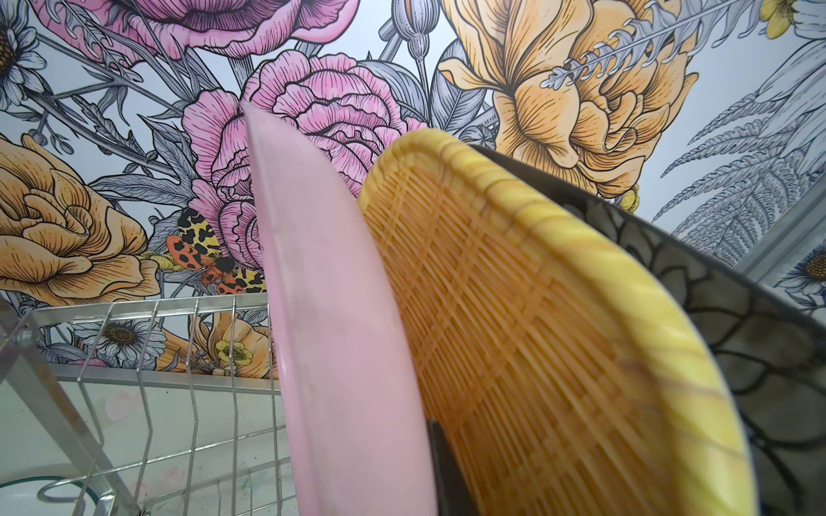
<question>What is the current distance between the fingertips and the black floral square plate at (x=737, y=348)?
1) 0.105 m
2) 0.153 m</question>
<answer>1) 0.105 m</answer>
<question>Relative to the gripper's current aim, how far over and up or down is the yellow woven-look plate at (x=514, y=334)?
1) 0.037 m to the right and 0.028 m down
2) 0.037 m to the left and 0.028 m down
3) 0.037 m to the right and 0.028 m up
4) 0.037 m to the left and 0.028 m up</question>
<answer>3) 0.037 m to the right and 0.028 m up</answer>
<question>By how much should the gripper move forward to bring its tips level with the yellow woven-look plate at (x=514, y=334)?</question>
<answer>0.013 m</answer>
